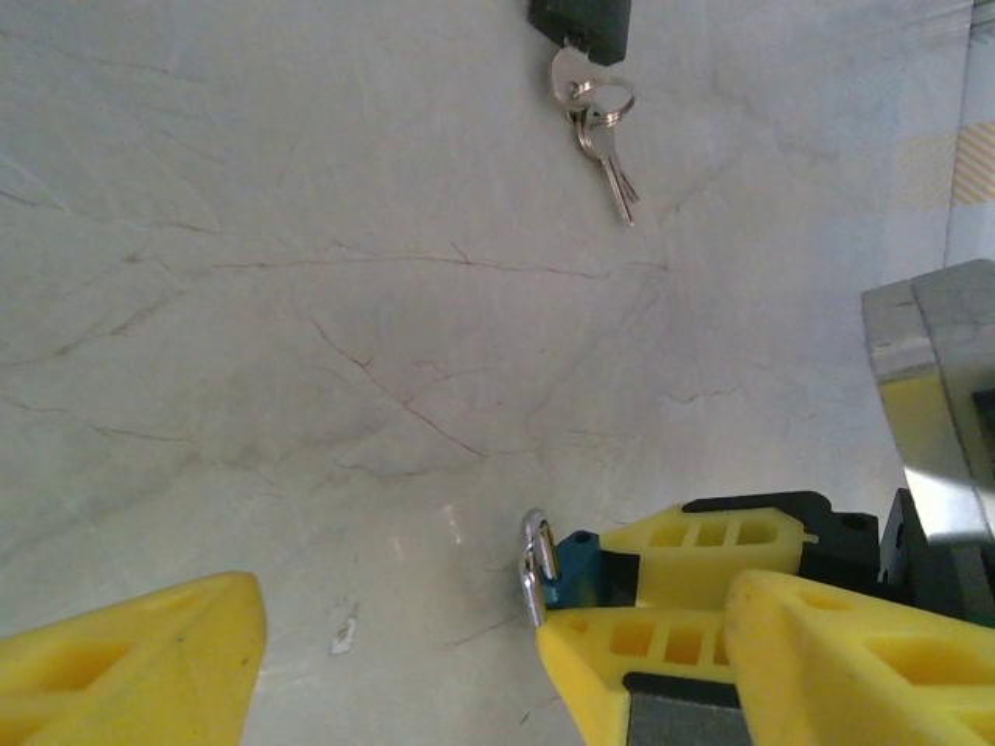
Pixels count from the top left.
Which way should you move, and how far in each direction, so you point directly at the black padlock?
=> Right: 0.024 meters, then up: 0.086 meters
Robot, how far forward along the tool axis is the black padlock from your fingertips?
=> 0.121 meters
How far to go forward till I'm level with the key?
=> 0.131 meters
